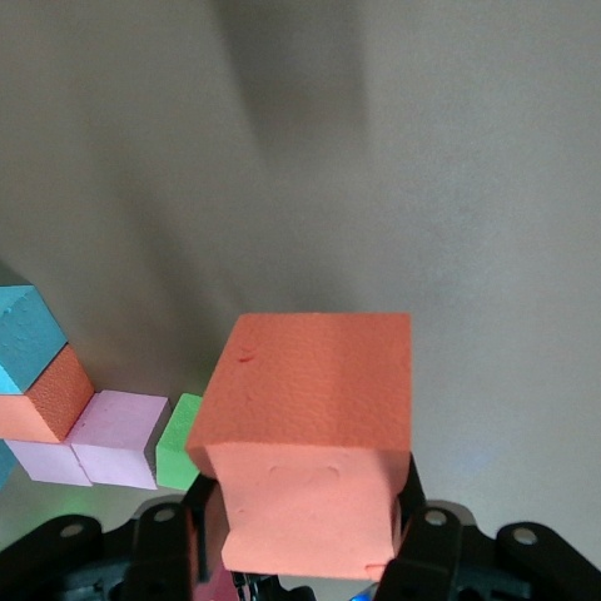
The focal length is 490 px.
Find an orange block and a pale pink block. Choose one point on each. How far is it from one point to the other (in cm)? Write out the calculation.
Orange block: pixel (43, 413), depth ≈ 38.6 cm
Pale pink block: pixel (115, 435), depth ≈ 41.1 cm
Offset in the image plane ≈ 5.3 cm
Depth offset = 41.1 - 38.6 = 2.5 cm
Straight-line distance = sqrt(offset in the image plane^2 + depth offset^2) = sqrt(5.3^2 + 2.5^2) = 5.9 cm
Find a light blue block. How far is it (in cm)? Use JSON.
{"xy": [1, 337], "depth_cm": 34.6}
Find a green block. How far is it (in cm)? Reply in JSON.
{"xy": [177, 472], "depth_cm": 40.8}
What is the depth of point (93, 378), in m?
0.44
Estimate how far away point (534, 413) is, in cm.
40.6
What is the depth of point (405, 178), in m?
0.29
